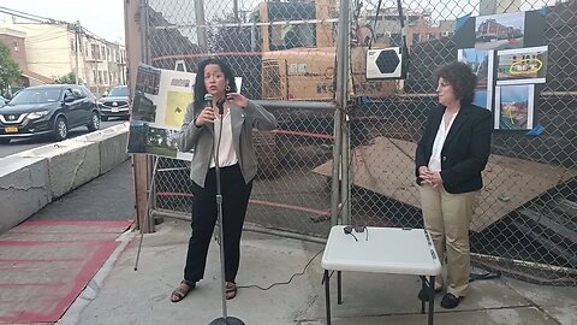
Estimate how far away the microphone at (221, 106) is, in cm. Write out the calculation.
Edges: (223, 97), (220, 115)
True size across the view ≈ 10.6 cm
Size in pixels = √((223 - 220)² + (115 - 97)²) = 18 px
Focal length ≈ 460 px
Distance = focal length · true size / size in pixels = 460 · 10.6 / 18 = 270.9 cm
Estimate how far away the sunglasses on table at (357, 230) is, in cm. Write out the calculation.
Edges: (343, 231), (368, 231)
True size across the view ≈ 17.3 cm
Size in pixels = 368 - 343 = 25 px
Distance = focal length · true size / size in pixels = 460 · 17.3 / 25 = 318.3 cm
